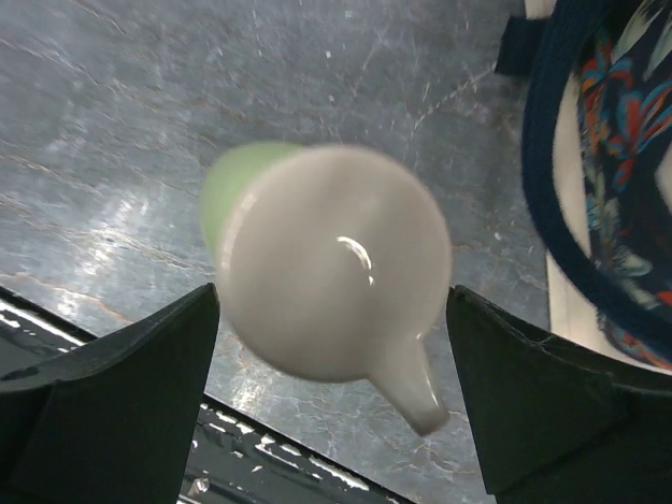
If I'm looking through this camera, how far away is the surface at <48, 125> (inches)? Digits only.
Answer:
9.2
Range to the surface at <484, 265> (inches)? Digits only.
Answer:
11.2
Checking: how far is the surface at <126, 14> from my camera right now (inches)? Digits only.
Answer:
9.2
